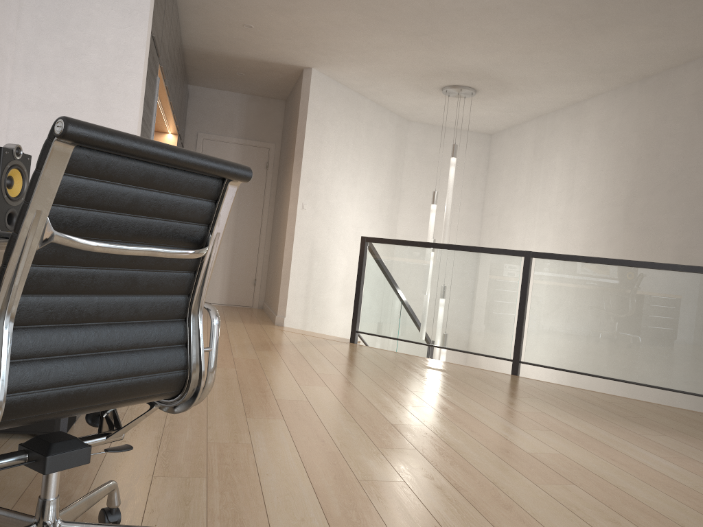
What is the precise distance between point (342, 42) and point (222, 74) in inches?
79.8

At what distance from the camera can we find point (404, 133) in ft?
26.7

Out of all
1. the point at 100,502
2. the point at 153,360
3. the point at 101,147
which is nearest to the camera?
the point at 101,147

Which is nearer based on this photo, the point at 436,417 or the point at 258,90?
the point at 436,417

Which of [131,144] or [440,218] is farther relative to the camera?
[440,218]

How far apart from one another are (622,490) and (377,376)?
201 centimetres

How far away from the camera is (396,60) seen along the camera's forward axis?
228 inches

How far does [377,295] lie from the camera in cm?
558

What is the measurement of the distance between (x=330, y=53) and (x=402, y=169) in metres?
2.69

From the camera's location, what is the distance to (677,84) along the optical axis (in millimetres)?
5114

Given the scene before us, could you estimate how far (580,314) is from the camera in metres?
4.65

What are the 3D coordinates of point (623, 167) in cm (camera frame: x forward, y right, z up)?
(568, 254, 90)

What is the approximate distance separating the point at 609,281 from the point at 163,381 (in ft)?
13.0

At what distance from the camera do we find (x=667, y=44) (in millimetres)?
4713

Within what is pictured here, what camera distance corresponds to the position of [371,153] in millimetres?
7469

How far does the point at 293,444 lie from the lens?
8.39 feet

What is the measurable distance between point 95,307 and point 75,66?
7.52ft

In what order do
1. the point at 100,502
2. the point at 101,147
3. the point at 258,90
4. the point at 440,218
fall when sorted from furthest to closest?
the point at 440,218 → the point at 258,90 → the point at 100,502 → the point at 101,147

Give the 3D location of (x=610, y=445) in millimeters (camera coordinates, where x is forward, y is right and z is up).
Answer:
(3079, 1311, -922)

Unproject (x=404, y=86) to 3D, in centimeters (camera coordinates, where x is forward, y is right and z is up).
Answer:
(660, 57, 192)

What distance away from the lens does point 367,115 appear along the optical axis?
7.32 meters

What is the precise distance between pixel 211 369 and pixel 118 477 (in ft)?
2.76

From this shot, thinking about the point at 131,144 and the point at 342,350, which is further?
the point at 342,350
